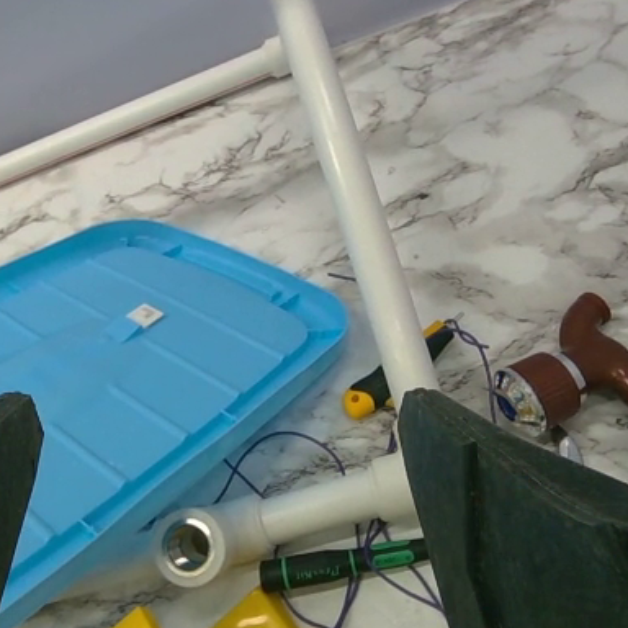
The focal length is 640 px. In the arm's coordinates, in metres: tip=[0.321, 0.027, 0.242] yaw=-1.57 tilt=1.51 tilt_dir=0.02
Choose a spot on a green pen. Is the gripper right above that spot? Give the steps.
Green pen: pixel (282, 573)
Going straight down, the gripper lands at: (386, 610)
Error right in the picture: about -0.048 m
Error up in the picture: about 0.019 m
Picture right, in the arm's axes = (cos(yaw), sin(yaw)) = (cos(-1.57), sin(-1.57)) = (0.001, -1.000)
Picture up, in the arm's axes = (-sin(yaw), cos(yaw)) = (1.000, 0.001)
Move = error right * picture right + error up * picture up = -0.048 * (0.001, -1.000) + 0.019 * (1.000, 0.001) = (0.019, 0.048) m
Target = tip + move = (0.321, 0.027) + (0.019, 0.048) = (0.340, 0.075) m
Distance to move = sqrt(0.019^2 + 0.048^2) = 0.052 m
Lined up (within 0.02 m)? 0.052 >= 0.02, so no
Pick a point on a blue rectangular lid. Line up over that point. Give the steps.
Blue rectangular lid: pixel (154, 342)
Going straight down, the gripper lands at: (386, 610)
Error right in the picture: about -0.111 m
Error up in the picture: about 0.152 m
Picture right, in the arm's axes = (cos(yaw), sin(yaw)) = (cos(-1.57), sin(-1.57)) = (0.001, -1.000)
Picture up, in the arm's axes = (-sin(yaw), cos(yaw)) = (1.000, 0.001)
Move = error right * picture right + error up * picture up = -0.111 * (0.001, -1.000) + 0.152 * (1.000, 0.001) = (0.152, 0.111) m
Target = tip + move = (0.321, 0.027) + (0.152, 0.111) = (0.473, 0.138) m
Distance to move = sqrt(0.152^2 + 0.111^2) = 0.188 m
Lined up already (within 0.02 m)? 0.188 >= 0.02, so no
